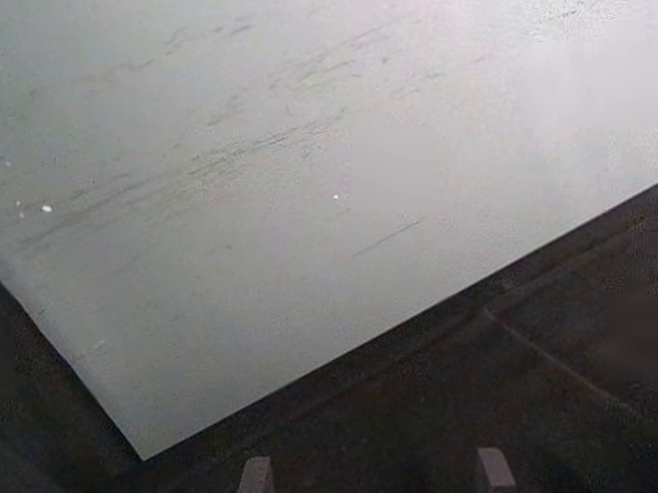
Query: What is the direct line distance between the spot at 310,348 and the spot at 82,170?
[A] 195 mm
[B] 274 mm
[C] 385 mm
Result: C
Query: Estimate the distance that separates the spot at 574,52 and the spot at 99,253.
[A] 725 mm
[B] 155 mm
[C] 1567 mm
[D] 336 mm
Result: A
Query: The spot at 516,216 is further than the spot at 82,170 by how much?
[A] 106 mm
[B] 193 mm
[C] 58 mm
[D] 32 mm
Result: B
